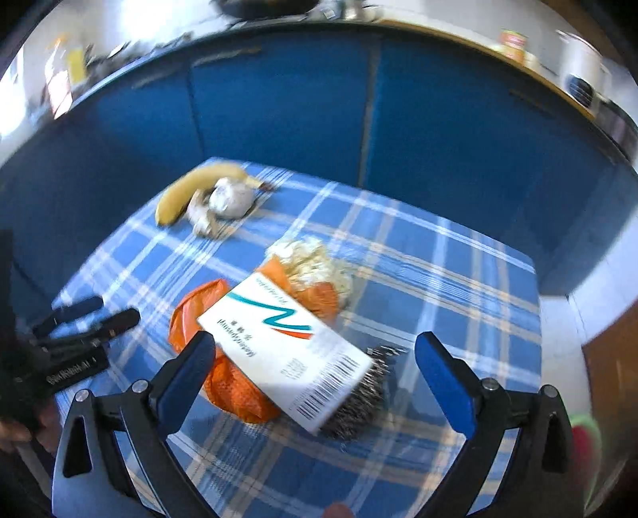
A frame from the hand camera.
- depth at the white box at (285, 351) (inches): 4.6
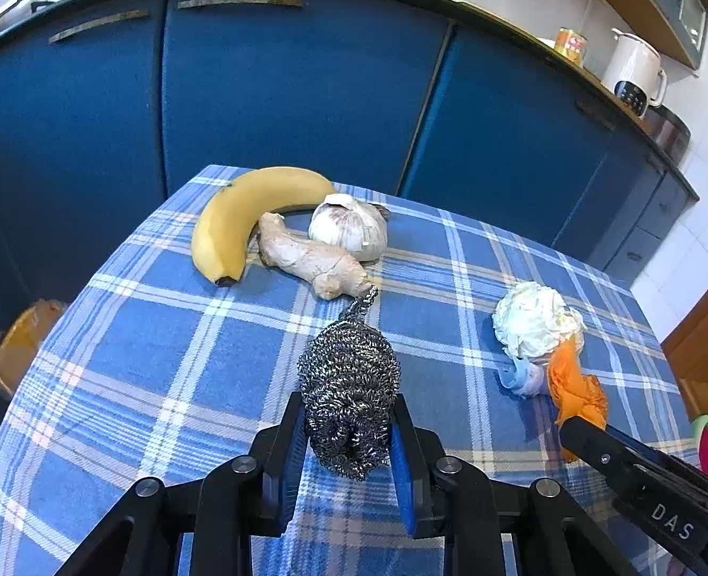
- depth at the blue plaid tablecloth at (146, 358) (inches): 5.5
